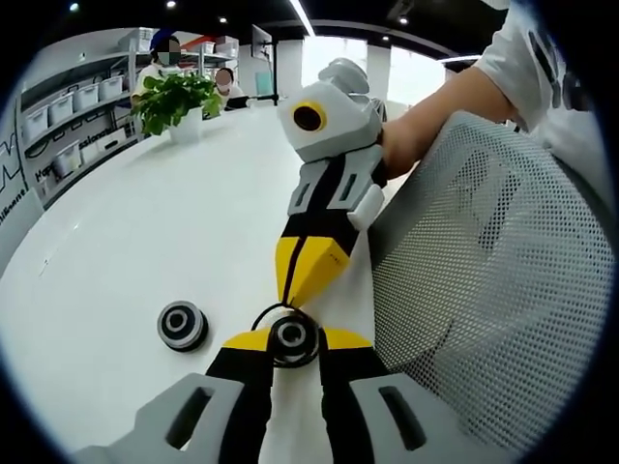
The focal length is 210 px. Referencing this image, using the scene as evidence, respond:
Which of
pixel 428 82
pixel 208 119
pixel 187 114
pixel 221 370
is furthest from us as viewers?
pixel 428 82

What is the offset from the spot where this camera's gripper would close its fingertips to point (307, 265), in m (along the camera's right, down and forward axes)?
(-0.002, -0.040, 0.006)

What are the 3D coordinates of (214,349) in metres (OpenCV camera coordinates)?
(-0.070, 0.089, 0.130)

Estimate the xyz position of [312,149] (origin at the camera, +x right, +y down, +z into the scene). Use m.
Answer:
(0.007, -0.074, 0.166)

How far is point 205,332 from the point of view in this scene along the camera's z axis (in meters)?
0.133

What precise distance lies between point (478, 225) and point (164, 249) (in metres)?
0.327

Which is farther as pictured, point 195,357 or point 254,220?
point 254,220

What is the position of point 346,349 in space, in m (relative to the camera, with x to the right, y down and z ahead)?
(0.020, 0.054, 0.085)

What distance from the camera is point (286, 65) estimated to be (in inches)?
152.22

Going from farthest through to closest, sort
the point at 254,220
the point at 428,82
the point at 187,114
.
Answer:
the point at 428,82 > the point at 187,114 > the point at 254,220

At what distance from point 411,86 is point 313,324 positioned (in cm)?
571.0

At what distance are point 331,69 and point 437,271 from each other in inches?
7.79

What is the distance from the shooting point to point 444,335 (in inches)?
5.03

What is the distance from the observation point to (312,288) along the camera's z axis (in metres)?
0.123

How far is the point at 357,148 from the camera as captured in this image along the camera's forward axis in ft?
0.489

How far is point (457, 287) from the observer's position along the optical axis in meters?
0.133

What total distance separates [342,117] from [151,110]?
0.749 m

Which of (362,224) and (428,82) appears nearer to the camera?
(362,224)

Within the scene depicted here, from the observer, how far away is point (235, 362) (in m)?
0.068

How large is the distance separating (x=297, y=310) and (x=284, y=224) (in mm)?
126

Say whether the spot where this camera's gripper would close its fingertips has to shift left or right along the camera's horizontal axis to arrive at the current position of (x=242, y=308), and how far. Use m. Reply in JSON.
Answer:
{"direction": "left", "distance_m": 0.057}

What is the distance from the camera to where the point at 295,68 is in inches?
153.22

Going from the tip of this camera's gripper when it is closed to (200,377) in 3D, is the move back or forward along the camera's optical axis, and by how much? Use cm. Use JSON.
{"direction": "back", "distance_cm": 6.5}

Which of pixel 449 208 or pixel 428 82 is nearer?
pixel 449 208

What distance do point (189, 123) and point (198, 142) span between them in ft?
0.353

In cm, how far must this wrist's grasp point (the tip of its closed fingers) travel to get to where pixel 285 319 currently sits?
2.8

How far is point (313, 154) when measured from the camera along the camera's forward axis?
17.1cm
